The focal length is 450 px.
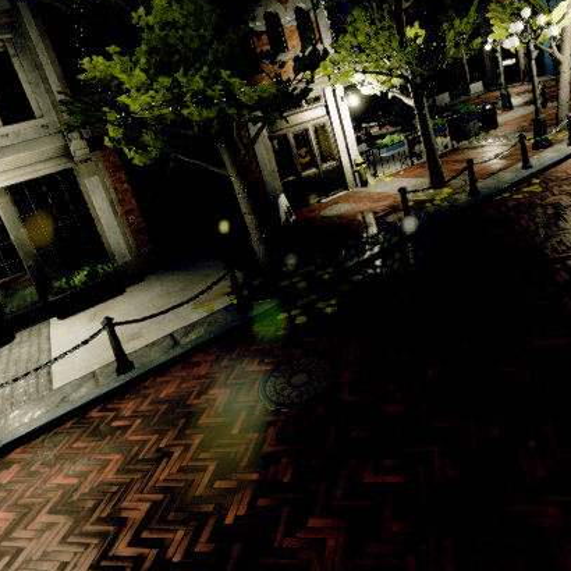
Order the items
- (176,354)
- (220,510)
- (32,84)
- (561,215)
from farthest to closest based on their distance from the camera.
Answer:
(32,84) > (561,215) > (176,354) > (220,510)

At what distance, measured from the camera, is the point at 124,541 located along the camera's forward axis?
4351 millimetres

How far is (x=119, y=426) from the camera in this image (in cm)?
598

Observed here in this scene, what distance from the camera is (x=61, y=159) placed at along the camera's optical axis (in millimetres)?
9381

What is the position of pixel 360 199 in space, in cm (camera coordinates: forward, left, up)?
(1223, -210, 244)

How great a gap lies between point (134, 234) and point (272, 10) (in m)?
6.99

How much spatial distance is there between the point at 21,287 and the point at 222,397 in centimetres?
647

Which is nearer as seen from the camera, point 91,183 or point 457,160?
point 91,183

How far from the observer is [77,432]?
614 cm

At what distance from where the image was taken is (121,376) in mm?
6809

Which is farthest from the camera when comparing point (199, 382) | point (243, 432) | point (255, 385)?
point (199, 382)

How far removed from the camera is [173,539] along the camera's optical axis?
4203mm

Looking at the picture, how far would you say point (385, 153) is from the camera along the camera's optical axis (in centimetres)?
1341

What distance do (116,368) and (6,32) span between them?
7090 millimetres

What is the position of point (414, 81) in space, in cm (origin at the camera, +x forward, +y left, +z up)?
(943, -291, 462)

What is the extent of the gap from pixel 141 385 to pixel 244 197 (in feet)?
11.2

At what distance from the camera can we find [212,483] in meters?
4.63

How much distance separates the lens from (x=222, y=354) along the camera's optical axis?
6.86 meters

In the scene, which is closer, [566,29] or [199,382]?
[199,382]

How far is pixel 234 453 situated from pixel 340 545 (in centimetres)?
158

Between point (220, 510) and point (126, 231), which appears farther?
point (126, 231)

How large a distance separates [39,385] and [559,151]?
12.6m

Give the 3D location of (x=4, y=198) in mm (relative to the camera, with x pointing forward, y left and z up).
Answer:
(9254, 5764, 1837)
